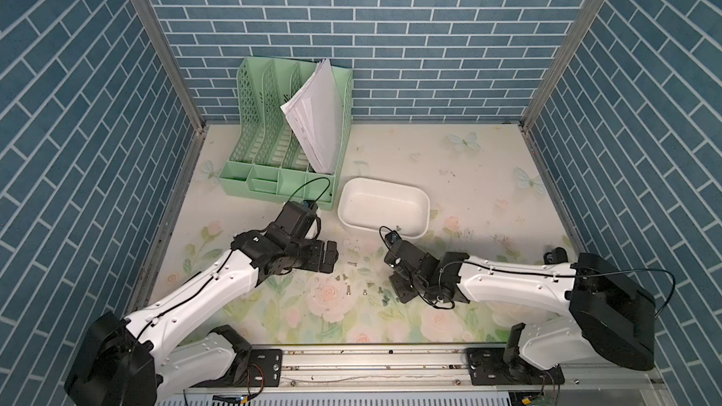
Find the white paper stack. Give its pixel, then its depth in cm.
(313, 113), 92.3 cm
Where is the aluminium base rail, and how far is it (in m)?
(425, 387), 0.734 m
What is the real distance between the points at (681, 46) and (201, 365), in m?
1.071
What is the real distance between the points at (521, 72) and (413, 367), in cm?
91.0
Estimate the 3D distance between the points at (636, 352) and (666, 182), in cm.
47.0
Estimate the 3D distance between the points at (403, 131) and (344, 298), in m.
0.602
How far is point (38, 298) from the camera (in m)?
0.612
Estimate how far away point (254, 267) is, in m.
0.543
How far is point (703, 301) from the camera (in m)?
0.650
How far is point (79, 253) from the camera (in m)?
0.708
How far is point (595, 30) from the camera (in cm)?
94.3
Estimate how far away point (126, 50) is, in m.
0.875
